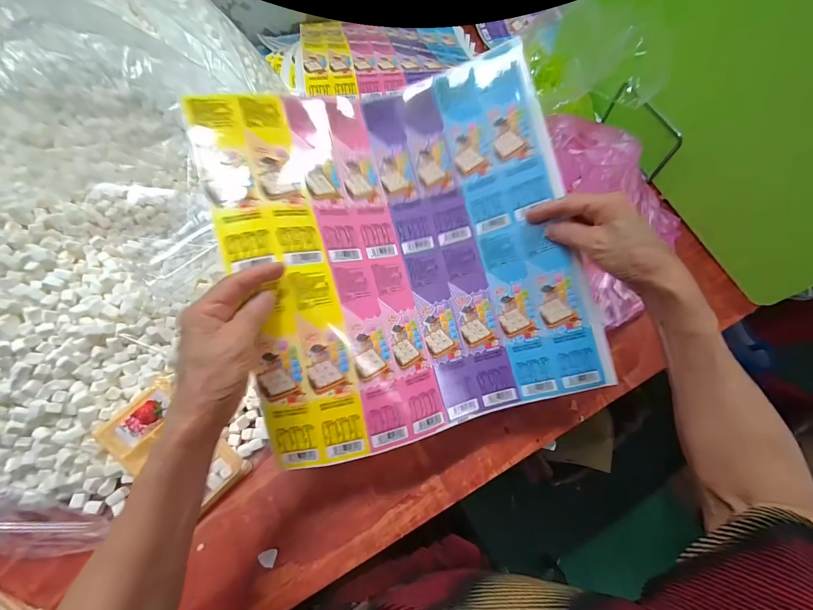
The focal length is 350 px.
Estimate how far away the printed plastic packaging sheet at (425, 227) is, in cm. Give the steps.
Edge pixels: (266, 94), (364, 457)
Actual span: about 35.6 cm
Span in the image = sqrt((364 - 266)^2 + (457 - 94)^2) = 376 px
Distance from the camera = focal length * actual span / span in the image = 350 * 35.6 / 376 = 33.1 cm
